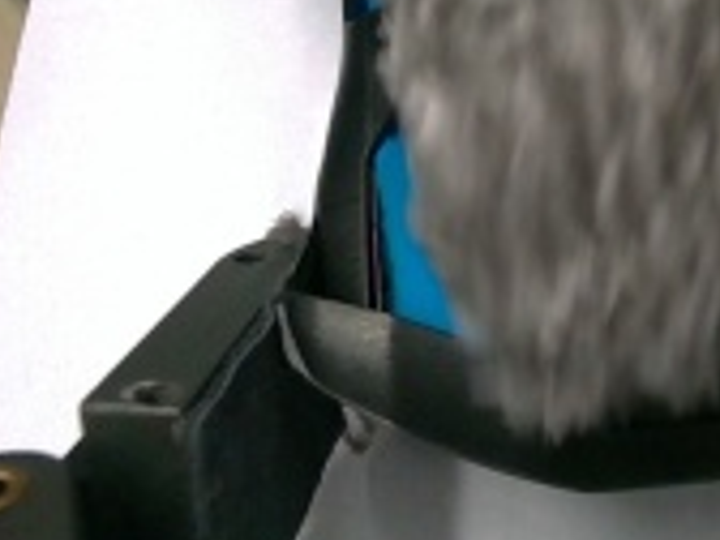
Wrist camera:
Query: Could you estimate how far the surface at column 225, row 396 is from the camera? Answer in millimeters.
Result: About 67 mm
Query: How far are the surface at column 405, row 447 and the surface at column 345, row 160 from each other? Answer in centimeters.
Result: About 4.0 cm
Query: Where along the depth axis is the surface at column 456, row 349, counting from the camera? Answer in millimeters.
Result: About 69 mm
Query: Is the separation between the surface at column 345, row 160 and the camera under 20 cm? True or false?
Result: True
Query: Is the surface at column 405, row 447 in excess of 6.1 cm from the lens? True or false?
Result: True
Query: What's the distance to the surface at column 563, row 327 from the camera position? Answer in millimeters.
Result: About 61 mm
